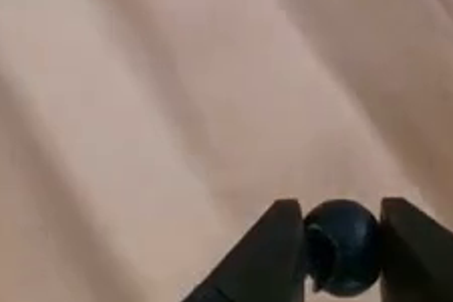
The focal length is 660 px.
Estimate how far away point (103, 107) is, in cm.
20.2
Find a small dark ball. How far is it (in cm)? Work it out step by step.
Pixel: (343, 238)
Opposite edges: (338, 199), (348, 294)
Apparent size = √((348 - 338)² + (294 - 199)²) = 96 px
Real size ≈ 1.5 cm
Depth = focal length × real size / apparent size = 660 × 1.5 / 96 = 10.3 cm
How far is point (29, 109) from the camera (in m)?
0.207
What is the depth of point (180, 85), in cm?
19.7
